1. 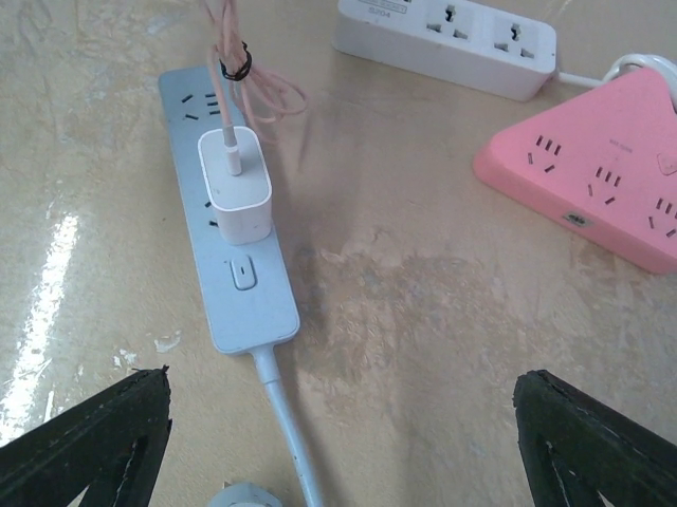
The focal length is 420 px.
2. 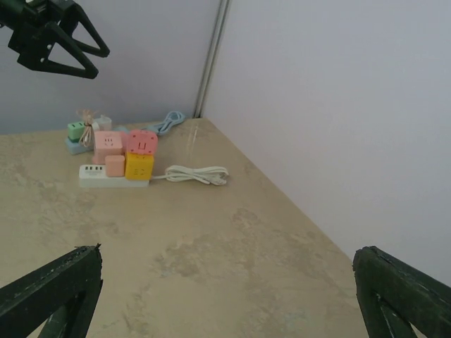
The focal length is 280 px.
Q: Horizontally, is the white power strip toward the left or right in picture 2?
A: Left
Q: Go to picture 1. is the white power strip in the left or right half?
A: Right
